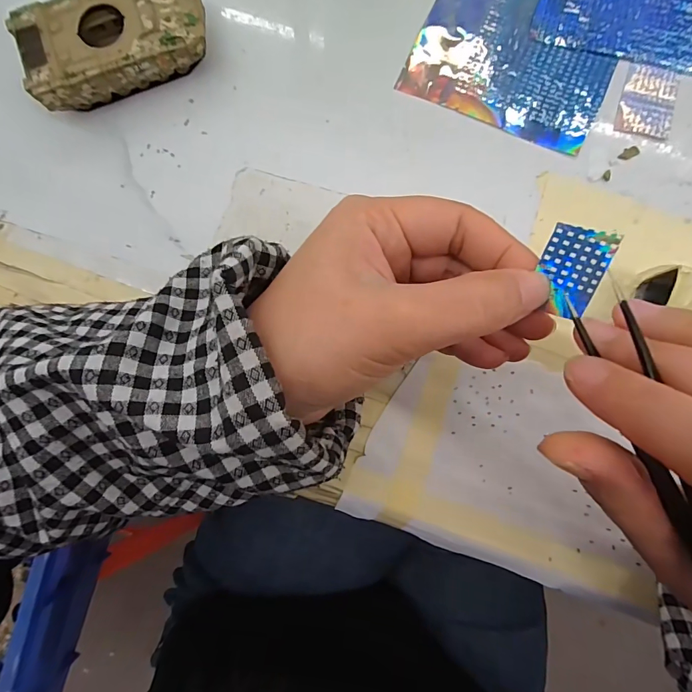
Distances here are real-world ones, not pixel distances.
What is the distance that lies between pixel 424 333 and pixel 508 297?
28 mm

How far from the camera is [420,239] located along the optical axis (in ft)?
0.475

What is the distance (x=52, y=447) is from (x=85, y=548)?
1.210 feet

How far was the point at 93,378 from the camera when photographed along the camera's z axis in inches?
4.74

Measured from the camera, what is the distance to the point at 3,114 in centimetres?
24.9

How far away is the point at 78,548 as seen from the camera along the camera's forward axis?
40.3 cm

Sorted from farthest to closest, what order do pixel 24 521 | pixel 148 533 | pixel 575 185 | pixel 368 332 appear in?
pixel 148 533 → pixel 575 185 → pixel 24 521 → pixel 368 332

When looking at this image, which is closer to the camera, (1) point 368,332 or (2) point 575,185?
(1) point 368,332

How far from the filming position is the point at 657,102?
0.707 ft

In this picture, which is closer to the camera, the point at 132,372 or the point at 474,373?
the point at 132,372

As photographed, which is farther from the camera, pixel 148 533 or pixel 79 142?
pixel 148 533

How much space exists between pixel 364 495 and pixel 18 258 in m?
0.231

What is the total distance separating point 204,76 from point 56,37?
73 mm

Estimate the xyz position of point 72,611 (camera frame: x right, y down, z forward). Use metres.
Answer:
(-0.301, 0.292, 0.427)

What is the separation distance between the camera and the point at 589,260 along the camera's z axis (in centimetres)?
13.1

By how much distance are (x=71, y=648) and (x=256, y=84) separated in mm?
604

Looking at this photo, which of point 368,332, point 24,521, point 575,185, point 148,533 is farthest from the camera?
point 148,533

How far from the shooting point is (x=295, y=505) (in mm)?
310

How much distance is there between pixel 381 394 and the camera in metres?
0.205

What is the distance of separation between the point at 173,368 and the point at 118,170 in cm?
15.6

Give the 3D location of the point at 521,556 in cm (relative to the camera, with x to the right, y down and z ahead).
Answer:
(8.8, 10.6, 19.7)

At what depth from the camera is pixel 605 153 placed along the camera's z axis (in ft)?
0.699

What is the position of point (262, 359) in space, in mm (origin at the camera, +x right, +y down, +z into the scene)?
(-25, 4, 116)
